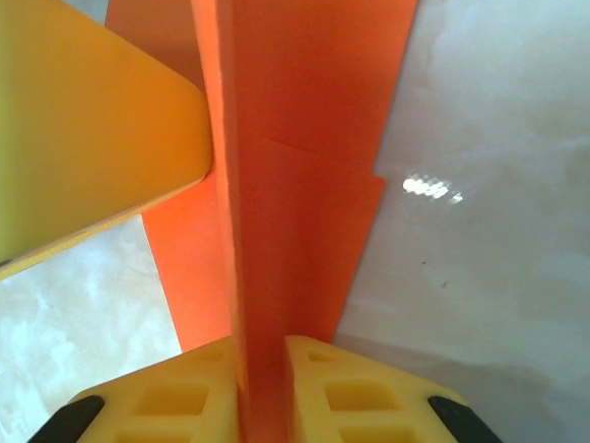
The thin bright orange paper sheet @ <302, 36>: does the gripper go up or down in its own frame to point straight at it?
up
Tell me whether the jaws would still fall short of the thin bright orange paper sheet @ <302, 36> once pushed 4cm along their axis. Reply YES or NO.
NO
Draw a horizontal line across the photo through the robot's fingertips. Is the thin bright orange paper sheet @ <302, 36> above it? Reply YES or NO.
YES
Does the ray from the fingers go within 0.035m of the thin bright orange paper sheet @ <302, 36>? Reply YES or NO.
NO
